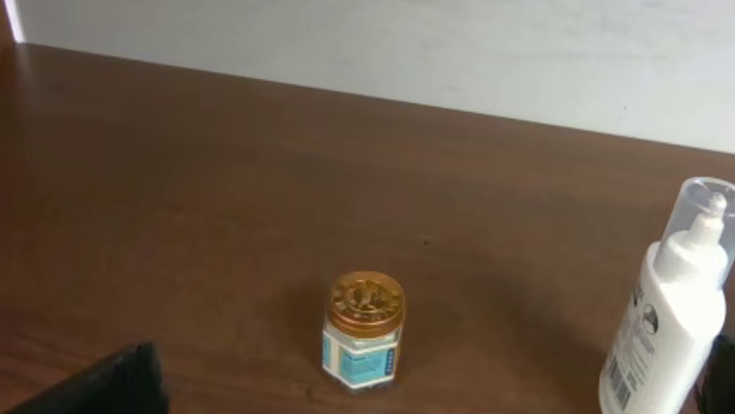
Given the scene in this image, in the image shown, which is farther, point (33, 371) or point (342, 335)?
point (33, 371)

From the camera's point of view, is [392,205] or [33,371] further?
[392,205]

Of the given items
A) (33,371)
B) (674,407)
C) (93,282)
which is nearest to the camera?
(674,407)

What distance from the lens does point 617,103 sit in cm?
58.0

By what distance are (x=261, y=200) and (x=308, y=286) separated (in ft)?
0.356

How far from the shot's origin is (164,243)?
1.317 ft

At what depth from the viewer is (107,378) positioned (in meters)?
0.086

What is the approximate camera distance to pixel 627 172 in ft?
1.714

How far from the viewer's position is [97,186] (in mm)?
459

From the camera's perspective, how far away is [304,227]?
423mm

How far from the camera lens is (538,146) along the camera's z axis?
56.0cm

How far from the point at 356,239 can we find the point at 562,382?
0.174 m

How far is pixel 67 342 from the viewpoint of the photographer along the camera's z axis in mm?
326

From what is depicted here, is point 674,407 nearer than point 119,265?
Yes

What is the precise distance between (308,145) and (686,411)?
1.234 ft

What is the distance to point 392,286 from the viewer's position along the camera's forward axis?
294 mm

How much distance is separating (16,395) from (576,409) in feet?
0.919

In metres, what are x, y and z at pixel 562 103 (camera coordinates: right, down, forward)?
(0.218, -0.115, 0.596)

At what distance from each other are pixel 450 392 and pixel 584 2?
42.4 cm

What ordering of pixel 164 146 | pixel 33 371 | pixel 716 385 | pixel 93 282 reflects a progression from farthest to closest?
pixel 164 146 → pixel 93 282 → pixel 33 371 → pixel 716 385

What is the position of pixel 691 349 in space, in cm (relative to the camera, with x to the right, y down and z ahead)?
(13.5, 6.0, 22.1)

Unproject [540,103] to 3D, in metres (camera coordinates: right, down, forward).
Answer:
(0.194, -0.116, 0.603)

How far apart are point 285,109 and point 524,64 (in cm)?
26.1
